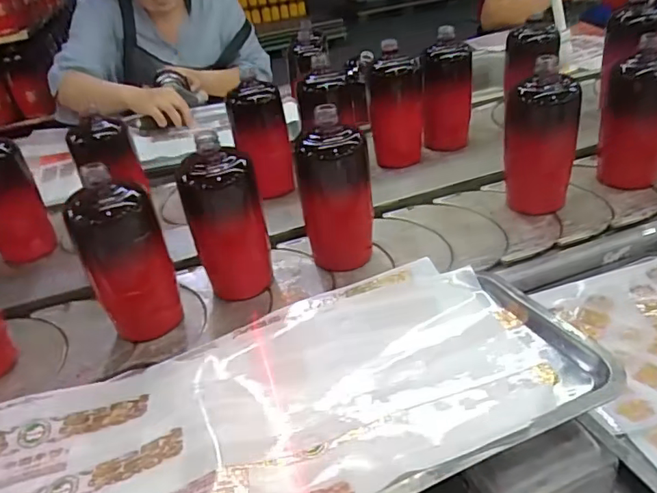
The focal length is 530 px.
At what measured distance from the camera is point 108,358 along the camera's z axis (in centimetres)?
56.3

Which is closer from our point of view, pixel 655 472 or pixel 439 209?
pixel 655 472

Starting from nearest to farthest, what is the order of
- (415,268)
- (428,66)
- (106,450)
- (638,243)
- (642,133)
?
(106,450), (415,268), (638,243), (642,133), (428,66)

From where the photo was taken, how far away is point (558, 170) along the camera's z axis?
669mm

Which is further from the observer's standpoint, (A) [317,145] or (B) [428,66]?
(B) [428,66]

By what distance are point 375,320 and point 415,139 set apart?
1.413 feet

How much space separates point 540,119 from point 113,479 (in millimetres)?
578

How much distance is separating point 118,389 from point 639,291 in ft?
1.76

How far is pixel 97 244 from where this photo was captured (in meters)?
0.52

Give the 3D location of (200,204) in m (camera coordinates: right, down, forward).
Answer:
(-0.131, -0.043, 0.546)

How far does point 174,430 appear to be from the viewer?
416 millimetres

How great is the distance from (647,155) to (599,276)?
228mm

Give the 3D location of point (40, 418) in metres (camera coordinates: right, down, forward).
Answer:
(-0.250, 0.149, 0.461)

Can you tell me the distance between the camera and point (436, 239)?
677mm

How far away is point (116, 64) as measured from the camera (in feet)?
4.02

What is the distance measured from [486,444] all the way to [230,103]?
58.8 centimetres

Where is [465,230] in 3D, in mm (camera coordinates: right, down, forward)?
(177, -21, 689)

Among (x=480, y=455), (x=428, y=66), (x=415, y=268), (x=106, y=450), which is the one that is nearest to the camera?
(x=480, y=455)

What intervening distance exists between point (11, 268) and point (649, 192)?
869 mm

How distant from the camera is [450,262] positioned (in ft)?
2.08

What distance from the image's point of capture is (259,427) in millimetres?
416

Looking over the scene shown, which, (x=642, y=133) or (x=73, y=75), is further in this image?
(x=73, y=75)

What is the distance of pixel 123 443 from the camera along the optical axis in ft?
1.39
